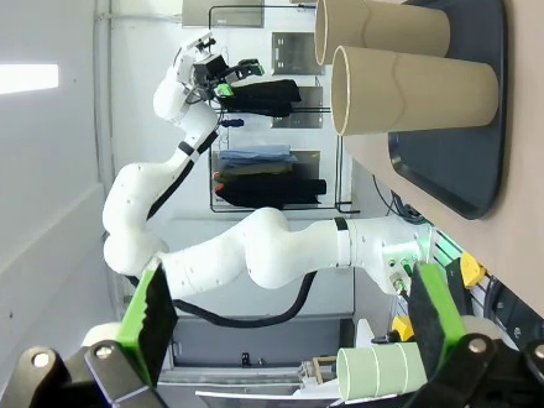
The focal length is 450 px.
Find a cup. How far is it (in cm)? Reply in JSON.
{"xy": [383, 90], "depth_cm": 38.9}
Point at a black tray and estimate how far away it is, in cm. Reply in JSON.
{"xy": [455, 165], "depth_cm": 50.7}
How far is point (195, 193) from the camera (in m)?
4.286
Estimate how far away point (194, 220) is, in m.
4.303
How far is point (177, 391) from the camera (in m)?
3.113
